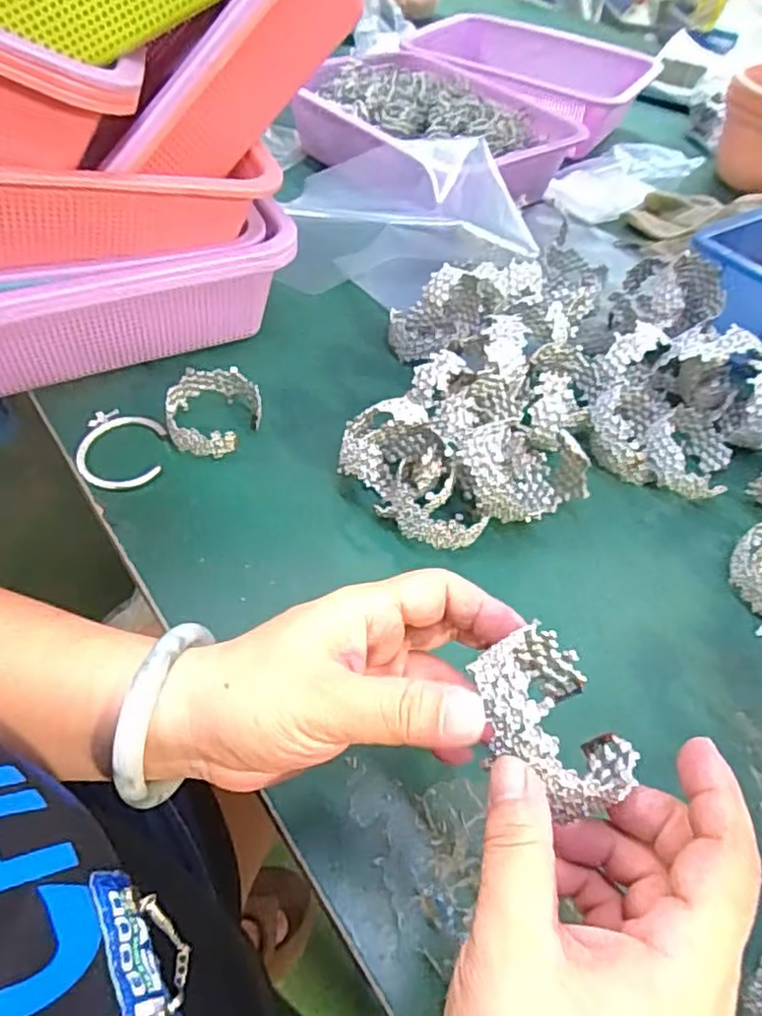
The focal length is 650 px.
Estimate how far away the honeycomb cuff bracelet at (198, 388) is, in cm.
44.1
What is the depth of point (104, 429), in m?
0.426
